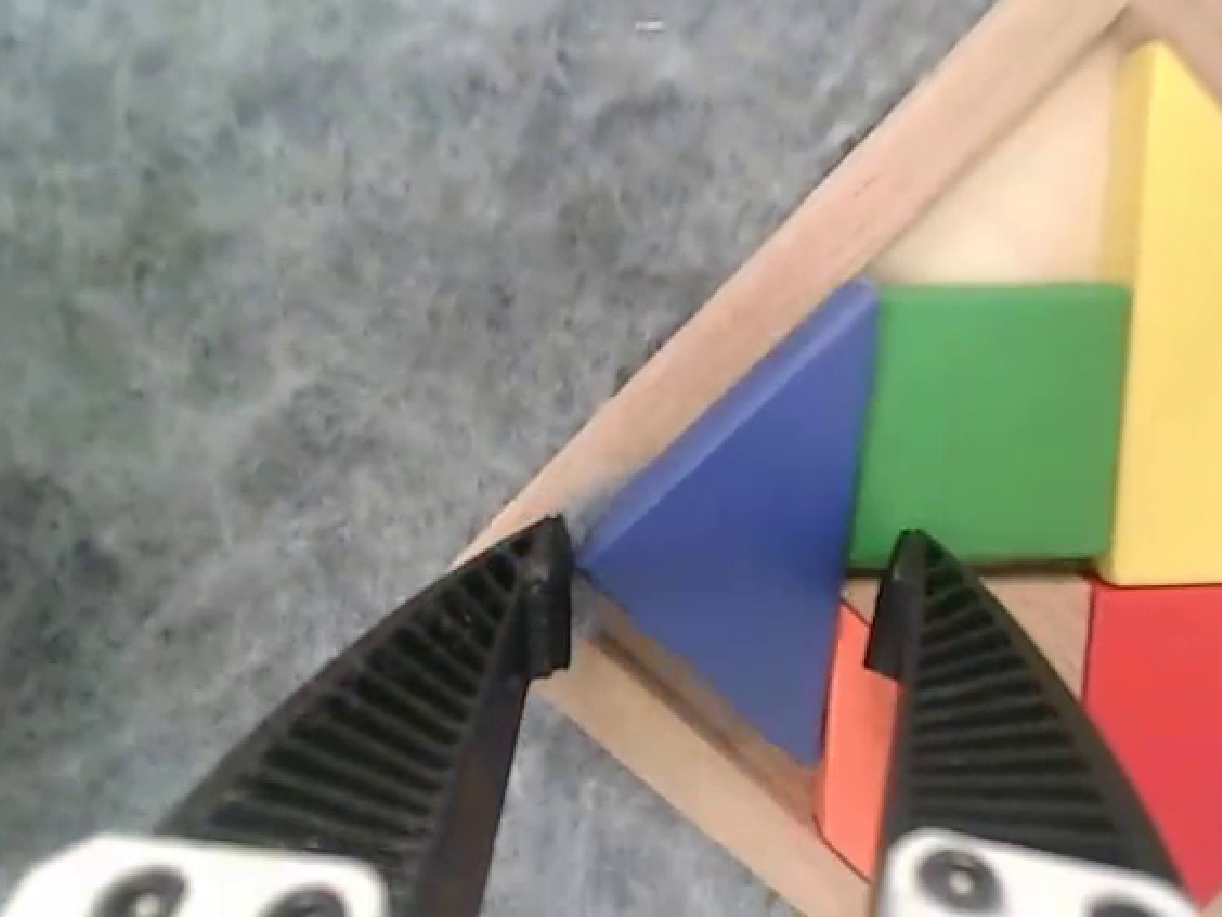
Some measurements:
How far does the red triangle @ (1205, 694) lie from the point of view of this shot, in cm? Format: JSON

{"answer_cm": 13.9}

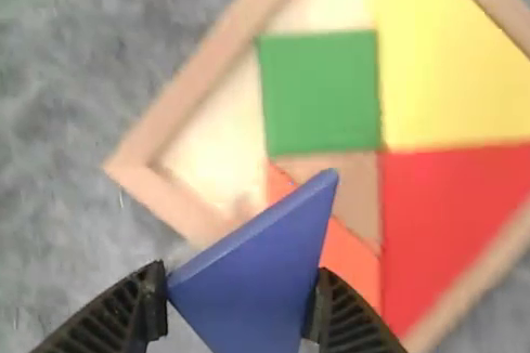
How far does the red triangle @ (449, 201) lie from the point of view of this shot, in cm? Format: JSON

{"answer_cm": 16.4}

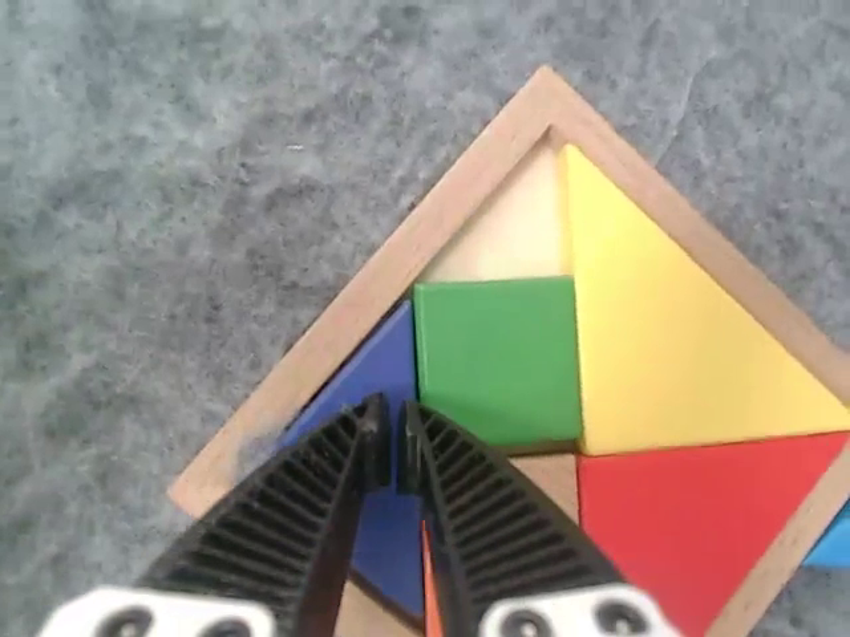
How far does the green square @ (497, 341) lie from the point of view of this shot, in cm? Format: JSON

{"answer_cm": 13.6}

